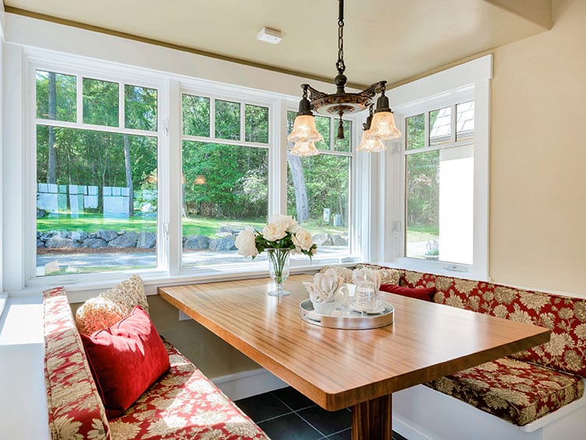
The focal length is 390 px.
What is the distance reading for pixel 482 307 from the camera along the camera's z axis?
7.93 ft

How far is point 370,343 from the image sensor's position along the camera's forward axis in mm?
1441

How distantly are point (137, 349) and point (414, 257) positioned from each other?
2.47 m

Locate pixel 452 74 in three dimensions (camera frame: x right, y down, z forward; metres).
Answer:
(1.17, -1.08, 2.91)

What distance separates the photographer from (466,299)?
252cm

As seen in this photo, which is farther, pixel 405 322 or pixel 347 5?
pixel 347 5

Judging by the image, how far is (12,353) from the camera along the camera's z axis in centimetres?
129

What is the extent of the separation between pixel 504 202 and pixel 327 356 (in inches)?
77.1

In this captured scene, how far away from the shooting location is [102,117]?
2.47 metres

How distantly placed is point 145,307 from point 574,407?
7.43 ft

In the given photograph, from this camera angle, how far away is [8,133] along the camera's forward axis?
2115 millimetres

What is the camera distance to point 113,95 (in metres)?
2.52

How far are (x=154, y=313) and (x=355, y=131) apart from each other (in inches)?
92.0

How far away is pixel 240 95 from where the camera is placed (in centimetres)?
299

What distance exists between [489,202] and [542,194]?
34 centimetres

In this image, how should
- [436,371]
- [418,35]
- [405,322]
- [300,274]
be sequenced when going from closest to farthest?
[436,371]
[405,322]
[418,35]
[300,274]

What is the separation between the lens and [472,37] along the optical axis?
252cm

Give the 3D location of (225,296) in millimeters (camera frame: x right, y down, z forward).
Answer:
(-397, 447, 2260)

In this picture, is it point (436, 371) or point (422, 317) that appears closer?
point (436, 371)

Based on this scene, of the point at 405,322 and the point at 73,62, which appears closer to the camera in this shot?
the point at 405,322

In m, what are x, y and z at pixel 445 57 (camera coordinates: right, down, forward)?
(1.10, -1.18, 2.86)

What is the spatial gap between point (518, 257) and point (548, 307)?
0.53m

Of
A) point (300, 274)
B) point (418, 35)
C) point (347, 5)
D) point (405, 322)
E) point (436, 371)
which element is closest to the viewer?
point (436, 371)
